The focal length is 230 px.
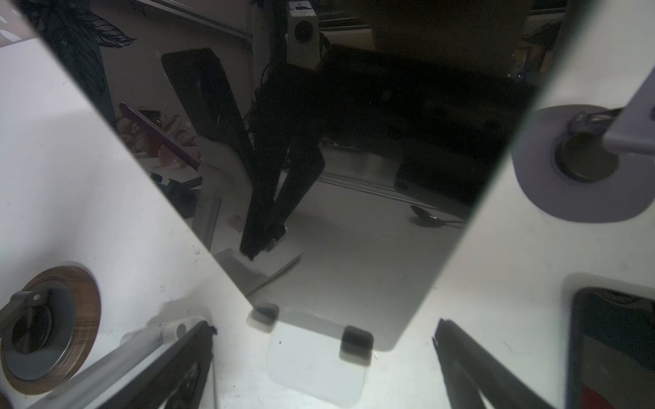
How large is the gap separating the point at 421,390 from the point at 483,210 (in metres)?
0.119

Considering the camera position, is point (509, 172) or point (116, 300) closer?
point (509, 172)

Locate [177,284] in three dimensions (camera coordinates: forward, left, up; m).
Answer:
(0.190, 0.124, -0.065)

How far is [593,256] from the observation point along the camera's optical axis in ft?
0.479

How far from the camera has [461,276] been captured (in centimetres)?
15.6

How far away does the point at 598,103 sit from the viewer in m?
0.168

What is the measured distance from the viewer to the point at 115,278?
0.202m

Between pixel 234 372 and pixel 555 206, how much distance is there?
251mm

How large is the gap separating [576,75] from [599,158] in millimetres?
67

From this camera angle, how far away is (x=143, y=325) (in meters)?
0.187

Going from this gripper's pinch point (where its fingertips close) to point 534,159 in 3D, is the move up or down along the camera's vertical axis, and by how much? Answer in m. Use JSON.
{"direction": "up", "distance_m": 0.079}

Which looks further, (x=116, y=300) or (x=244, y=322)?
(x=116, y=300)

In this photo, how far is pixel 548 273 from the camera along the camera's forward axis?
5.82 inches

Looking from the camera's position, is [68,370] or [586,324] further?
[68,370]

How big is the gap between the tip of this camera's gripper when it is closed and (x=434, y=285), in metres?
0.098

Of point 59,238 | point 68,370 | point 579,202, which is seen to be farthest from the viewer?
point 59,238

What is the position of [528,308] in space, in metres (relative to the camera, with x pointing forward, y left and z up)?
(0.145, -0.128, -0.064)

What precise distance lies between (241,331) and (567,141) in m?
0.268

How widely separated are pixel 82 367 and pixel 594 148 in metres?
0.415

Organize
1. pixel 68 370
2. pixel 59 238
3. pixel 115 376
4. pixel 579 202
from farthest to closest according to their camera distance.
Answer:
1. pixel 59 238
2. pixel 68 370
3. pixel 579 202
4. pixel 115 376

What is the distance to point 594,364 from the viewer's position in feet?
0.424

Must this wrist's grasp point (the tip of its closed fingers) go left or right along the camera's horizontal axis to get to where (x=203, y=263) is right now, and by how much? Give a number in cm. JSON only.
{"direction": "left", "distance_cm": 10.1}

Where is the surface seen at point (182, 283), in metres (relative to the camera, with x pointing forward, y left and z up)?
(0.190, 0.119, -0.064)

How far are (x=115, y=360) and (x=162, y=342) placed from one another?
0.028 metres

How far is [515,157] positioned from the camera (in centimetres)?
16.9

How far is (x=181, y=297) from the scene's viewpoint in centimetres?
18.7

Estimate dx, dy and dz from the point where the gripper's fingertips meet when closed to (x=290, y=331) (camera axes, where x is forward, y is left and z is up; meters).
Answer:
(0.070, 0.025, -0.037)
